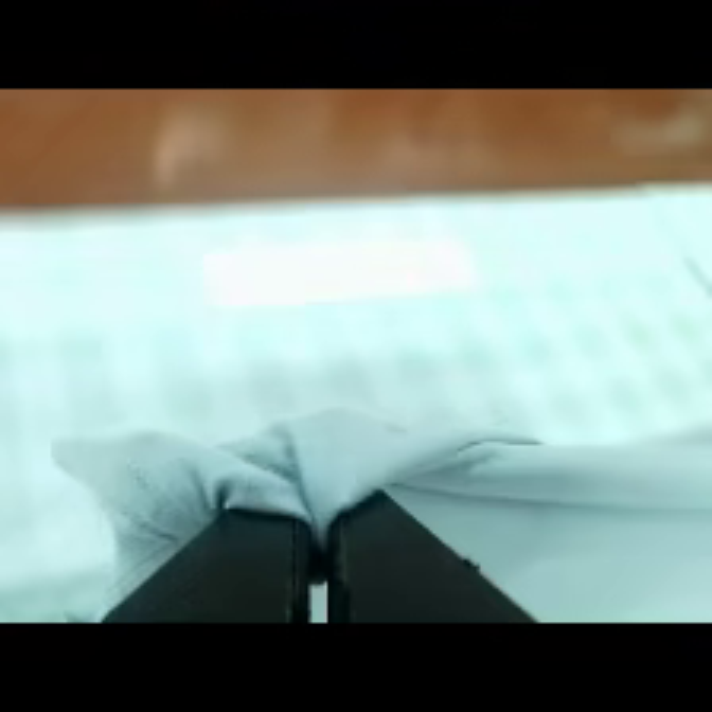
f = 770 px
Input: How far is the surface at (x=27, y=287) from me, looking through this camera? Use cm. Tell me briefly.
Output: The surface at (x=27, y=287) sits 68.8 cm from the camera.
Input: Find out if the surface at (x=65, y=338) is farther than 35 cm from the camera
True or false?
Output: true
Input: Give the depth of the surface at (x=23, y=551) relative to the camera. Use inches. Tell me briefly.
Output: From the viewpoint of this photo, the surface at (x=23, y=551) is 21.5 in away.
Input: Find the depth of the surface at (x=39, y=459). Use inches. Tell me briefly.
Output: From the viewpoint of this photo, the surface at (x=39, y=459) is 23.3 in away.
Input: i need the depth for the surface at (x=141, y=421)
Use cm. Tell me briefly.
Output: The estimated depth of the surface at (x=141, y=421) from the camera is 63.7 cm.
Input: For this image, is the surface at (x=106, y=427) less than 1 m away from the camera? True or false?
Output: true
